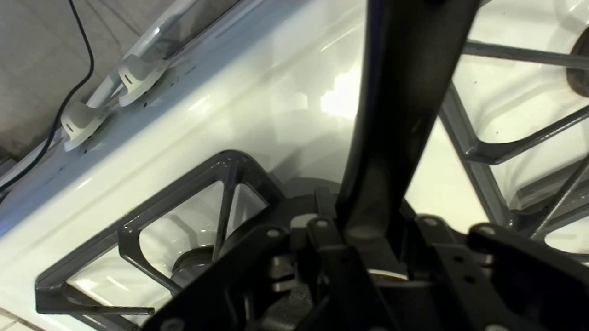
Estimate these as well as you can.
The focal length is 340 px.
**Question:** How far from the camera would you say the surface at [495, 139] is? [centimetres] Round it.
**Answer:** 32

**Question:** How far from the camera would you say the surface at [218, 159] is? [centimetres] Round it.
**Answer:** 27

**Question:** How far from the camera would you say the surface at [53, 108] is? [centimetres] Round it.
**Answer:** 126

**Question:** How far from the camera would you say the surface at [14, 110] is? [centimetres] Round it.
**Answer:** 126

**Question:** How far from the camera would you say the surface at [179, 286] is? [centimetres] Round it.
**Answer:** 32

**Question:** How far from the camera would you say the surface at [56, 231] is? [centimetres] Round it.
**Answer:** 30

